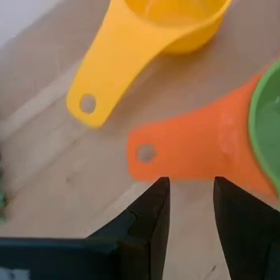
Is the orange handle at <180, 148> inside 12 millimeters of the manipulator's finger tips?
Nope
